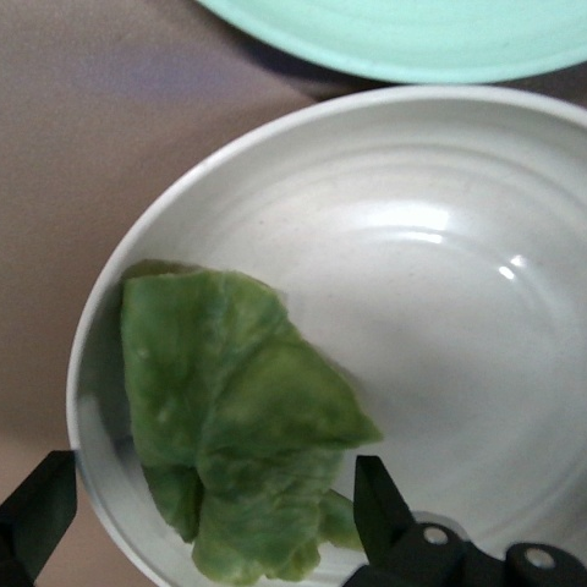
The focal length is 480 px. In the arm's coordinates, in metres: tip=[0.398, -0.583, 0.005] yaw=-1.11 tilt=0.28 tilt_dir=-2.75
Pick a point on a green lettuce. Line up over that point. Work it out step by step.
Green lettuce: pixel (229, 416)
Spot straight below the gripper: (216, 477)
Error right in the picture ≈ 0.007 m
Error up in the picture ≈ 0.038 m
Picture right, in the arm's axes = (cos(yaw), sin(yaw)) = (cos(-1.11), sin(-1.11)) = (0.445, -0.896)
Picture up, in the arm's axes = (-sin(yaw), cos(yaw)) = (0.896, 0.445)
Move = error right × picture right + error up × picture up = 0.007 × (0.445, -0.896) + 0.038 × (0.896, 0.445) = (0.037, 0.011) m
New position = tip + move = (0.398, -0.583) + (0.037, 0.011) = (0.435, -0.572) m
Distance to move = √(0.037² + 0.011²) = 0.039 m
Already lined up (within 0.02 m)? 0.039 ≥ 0.02, so no
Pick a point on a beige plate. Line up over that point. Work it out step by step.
Beige plate: pixel (461, 306)
Spot straight below the gripper: (216, 477)
Error right in the picture ≈ 0.079 m
Error up in the picture ≈ 0.061 m
Picture right, in the arm's axes = (cos(yaw), sin(yaw)) = (cos(-1.11), sin(-1.11)) = (0.445, -0.896)
Picture up, in the arm's axes = (-sin(yaw), cos(yaw)) = (0.896, 0.445)
Move = error right × picture right + error up × picture up = 0.079 × (0.445, -0.896) + 0.061 × (0.896, 0.445) = (0.090, -0.044) m
New position = tip + move = (0.398, -0.583) + (0.090, -0.044) = (0.488, -0.627) m
Distance to move = √(0.090² + (-0.044)²) = 0.100 m
Already lined up (within 0.02 m)? 0.100 ≥ 0.02, so no
